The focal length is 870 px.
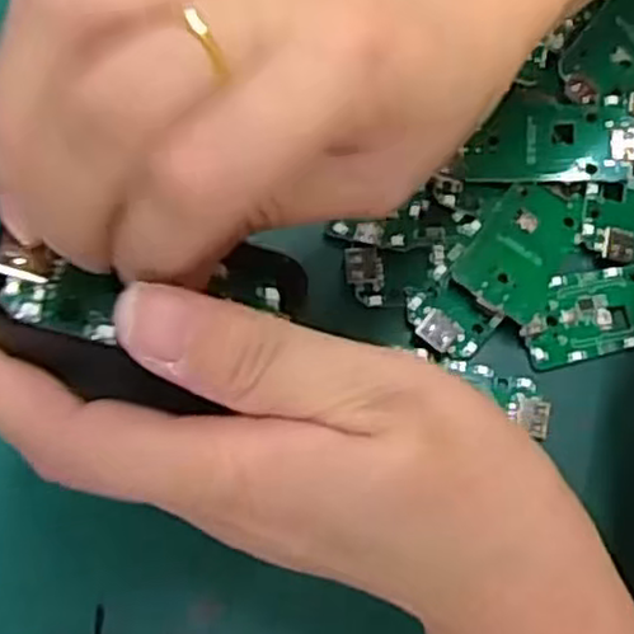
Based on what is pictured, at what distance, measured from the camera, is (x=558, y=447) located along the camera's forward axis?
293 mm

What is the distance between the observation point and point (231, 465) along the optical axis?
0.553 feet

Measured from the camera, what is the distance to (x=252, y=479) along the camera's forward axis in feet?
0.550

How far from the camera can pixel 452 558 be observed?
171 mm

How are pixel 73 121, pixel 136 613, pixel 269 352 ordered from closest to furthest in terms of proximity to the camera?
1. pixel 73 121
2. pixel 269 352
3. pixel 136 613

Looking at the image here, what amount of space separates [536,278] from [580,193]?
0.039 meters

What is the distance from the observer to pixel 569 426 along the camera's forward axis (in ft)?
0.973

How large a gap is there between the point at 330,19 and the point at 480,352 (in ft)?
0.544

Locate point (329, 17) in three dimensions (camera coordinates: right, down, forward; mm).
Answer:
(2, -56, 164)

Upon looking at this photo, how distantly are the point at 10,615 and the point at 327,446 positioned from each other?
154 mm

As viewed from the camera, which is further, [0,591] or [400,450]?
[0,591]

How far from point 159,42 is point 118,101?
13 mm

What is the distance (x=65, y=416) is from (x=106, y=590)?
0.118 m

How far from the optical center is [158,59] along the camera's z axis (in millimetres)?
153

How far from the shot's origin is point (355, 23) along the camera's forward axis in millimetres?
166

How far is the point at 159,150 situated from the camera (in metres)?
0.152

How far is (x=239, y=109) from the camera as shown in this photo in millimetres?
156

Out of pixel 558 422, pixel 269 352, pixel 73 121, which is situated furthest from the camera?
pixel 558 422

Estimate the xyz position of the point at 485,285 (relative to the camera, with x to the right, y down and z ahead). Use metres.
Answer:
(0.059, -0.011, 0.302)

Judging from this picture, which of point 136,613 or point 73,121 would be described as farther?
point 136,613

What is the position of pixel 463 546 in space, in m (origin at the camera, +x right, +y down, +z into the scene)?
(0.029, 0.046, 0.170)

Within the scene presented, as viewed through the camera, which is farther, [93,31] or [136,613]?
[136,613]
